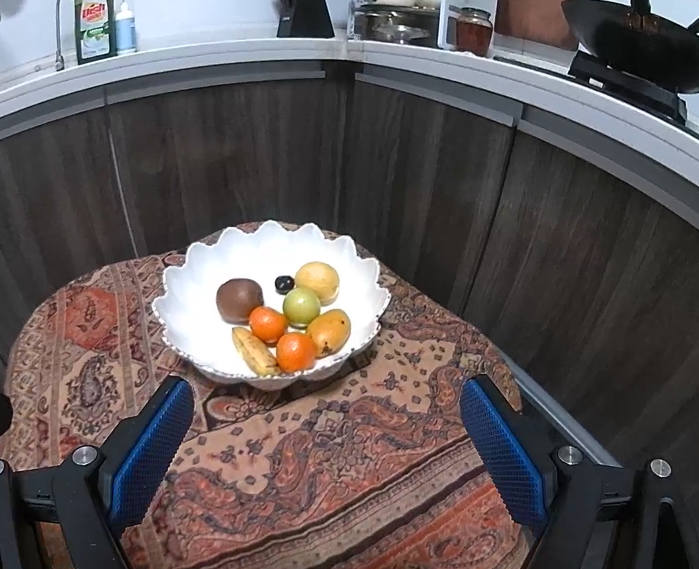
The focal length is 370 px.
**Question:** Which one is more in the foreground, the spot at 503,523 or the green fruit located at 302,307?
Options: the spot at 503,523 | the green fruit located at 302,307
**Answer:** the spot at 503,523

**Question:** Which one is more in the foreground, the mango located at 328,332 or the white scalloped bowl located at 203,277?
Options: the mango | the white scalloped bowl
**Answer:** the mango

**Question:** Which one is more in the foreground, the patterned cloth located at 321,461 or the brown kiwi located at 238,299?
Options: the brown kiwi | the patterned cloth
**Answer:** the patterned cloth

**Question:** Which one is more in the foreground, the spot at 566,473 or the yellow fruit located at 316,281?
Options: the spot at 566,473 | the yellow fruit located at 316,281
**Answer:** the spot at 566,473

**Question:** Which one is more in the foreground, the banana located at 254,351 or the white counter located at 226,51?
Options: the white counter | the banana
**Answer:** the banana

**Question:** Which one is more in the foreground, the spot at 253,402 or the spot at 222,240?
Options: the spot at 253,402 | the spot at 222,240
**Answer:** the spot at 253,402

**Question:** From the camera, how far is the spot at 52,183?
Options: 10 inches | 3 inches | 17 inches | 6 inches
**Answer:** 17 inches

